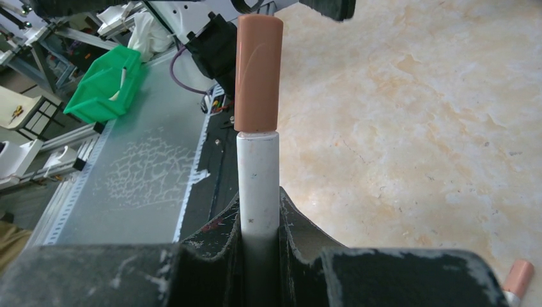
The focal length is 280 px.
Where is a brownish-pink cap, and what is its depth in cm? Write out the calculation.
Location: (260, 27)
Opposite edges: (236, 72), (279, 75)
Span in pixels = sqrt((279 - 236)^2 + (75 - 72)^2) = 43 px
True span: about 1.1 cm
Depth = focal length * true span / span in pixels = 280 * 1.1 / 43 = 7.2 cm
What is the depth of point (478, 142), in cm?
30.1
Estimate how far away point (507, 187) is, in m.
0.268
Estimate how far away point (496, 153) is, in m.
0.288
